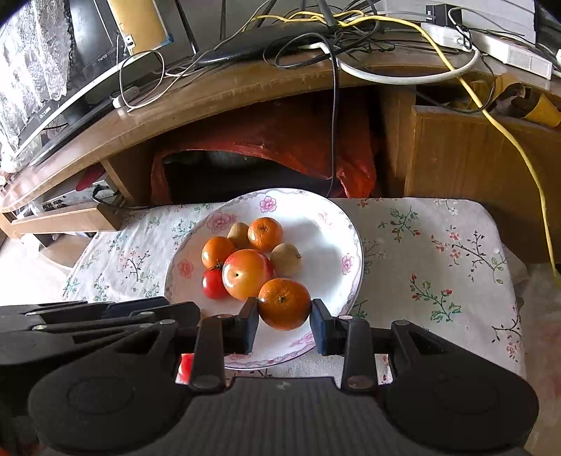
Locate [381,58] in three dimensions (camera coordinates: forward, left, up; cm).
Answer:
(21.1, -10.5, 19.7)

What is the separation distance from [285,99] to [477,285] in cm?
34.9

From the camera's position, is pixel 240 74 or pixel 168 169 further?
pixel 168 169

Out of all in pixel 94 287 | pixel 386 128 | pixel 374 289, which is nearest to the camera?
pixel 374 289

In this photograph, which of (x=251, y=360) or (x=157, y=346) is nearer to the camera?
(x=157, y=346)

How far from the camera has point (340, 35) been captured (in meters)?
0.242

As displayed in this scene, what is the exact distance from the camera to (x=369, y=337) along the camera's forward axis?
81 millimetres

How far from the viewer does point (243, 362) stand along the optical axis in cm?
17.6

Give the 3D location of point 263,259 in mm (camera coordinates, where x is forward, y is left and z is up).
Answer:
(216, 16, -13)

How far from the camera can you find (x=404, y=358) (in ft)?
0.216

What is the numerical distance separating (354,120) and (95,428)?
46.3 centimetres

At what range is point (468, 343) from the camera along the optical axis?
0.156 m

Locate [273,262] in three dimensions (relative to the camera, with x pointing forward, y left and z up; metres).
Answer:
(0.226, 0.008, -0.016)

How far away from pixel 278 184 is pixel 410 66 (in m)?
0.242

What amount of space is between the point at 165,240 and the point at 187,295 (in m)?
0.122

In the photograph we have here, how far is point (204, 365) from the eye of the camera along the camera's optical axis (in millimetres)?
64

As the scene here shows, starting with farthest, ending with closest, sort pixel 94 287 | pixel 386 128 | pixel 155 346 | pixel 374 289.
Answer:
pixel 386 128 → pixel 94 287 → pixel 374 289 → pixel 155 346

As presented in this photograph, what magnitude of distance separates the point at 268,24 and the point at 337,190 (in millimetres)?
356

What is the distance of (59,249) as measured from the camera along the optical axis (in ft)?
2.158

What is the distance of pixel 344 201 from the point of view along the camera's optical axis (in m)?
0.277

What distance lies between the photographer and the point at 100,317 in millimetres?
138

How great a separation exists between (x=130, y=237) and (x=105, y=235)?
7.2 centimetres

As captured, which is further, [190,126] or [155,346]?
[190,126]
